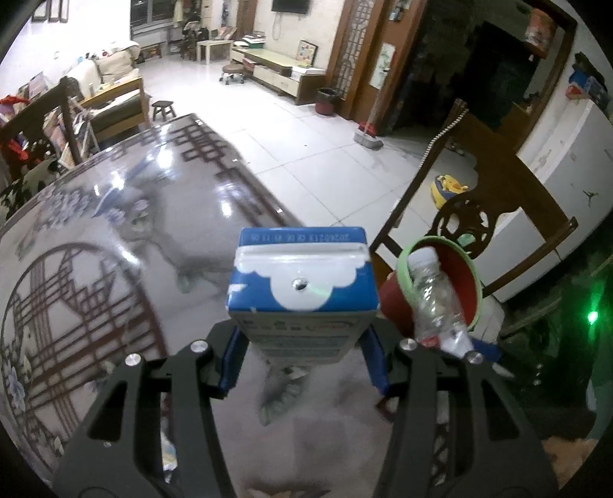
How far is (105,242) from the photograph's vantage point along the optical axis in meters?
0.271

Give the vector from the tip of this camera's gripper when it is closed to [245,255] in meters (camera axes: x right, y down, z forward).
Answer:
(-0.021, -0.029, -0.046)

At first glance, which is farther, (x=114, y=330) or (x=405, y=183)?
(x=405, y=183)

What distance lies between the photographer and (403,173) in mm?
1883

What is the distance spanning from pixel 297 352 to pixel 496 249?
165.2 cm

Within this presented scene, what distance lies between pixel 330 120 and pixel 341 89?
0.420 m

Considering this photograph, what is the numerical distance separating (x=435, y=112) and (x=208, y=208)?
11.406 feet

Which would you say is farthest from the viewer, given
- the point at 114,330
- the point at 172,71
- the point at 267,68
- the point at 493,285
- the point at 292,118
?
the point at 172,71

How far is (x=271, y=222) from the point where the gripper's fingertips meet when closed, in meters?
0.230

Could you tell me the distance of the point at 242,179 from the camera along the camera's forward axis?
1.281ft

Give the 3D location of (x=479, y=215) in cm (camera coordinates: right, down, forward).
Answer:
(43.8, -6.1, 47.1)

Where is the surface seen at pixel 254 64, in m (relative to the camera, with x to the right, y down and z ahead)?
(-0.678, -2.375, 2.487)

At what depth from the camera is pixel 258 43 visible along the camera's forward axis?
2.591 meters

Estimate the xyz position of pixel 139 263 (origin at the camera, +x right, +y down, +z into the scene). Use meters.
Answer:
(-0.230, 0.033, 0.268)

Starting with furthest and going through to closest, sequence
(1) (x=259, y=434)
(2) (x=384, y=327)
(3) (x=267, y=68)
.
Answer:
(3) (x=267, y=68), (1) (x=259, y=434), (2) (x=384, y=327)

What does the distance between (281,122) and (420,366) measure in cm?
227.9

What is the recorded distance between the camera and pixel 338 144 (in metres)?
1.937

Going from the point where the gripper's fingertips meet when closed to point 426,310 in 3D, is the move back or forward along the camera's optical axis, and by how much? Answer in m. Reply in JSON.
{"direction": "forward", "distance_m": 0.050}

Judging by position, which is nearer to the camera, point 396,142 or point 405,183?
point 405,183

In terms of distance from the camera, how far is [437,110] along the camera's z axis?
258.7 centimetres

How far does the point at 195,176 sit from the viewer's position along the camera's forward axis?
37.8 centimetres

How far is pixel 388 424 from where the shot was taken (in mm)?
205

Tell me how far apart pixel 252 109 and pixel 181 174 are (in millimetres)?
2159

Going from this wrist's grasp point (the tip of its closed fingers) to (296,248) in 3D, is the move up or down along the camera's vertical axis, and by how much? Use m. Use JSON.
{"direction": "up", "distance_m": 0.032}

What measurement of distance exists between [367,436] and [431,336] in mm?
156

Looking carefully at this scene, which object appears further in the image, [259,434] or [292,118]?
[292,118]

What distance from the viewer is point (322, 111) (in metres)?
2.224
